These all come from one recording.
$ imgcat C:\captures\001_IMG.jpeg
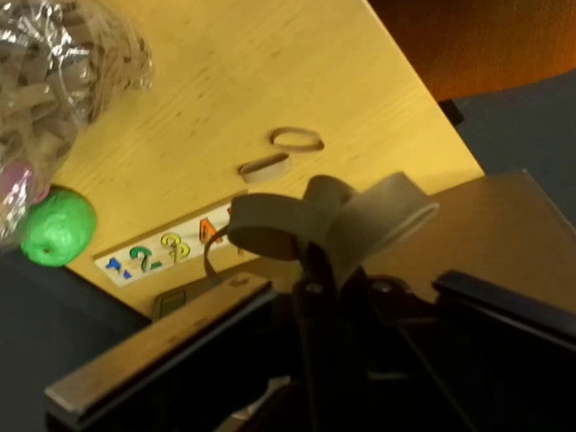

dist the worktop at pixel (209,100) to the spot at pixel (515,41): 293 millimetres
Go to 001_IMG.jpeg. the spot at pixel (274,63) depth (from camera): 438 millimetres
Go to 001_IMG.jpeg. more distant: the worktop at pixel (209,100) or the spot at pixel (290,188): the spot at pixel (290,188)
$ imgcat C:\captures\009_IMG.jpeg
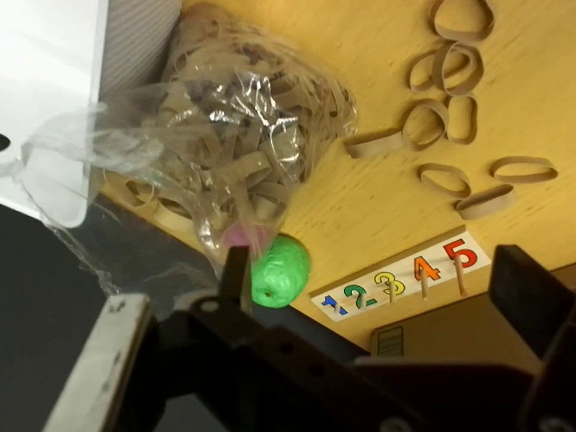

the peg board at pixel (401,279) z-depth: 520 millimetres
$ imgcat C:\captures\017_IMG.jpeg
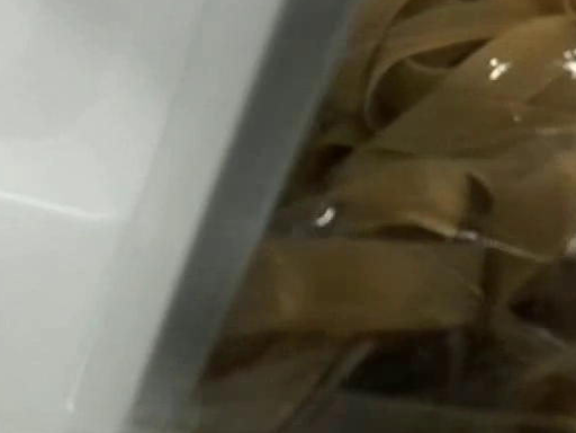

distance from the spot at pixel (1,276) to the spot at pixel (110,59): 74 millimetres
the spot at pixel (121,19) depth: 241 millimetres
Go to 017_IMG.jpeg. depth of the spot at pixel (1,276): 269 millimetres
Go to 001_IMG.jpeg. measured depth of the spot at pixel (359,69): 451 millimetres
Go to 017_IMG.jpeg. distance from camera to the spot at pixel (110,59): 249 millimetres
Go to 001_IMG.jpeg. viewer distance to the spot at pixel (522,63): 492 millimetres
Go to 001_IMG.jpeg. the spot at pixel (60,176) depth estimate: 494 millimetres
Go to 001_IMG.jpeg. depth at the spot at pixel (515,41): 477 millimetres
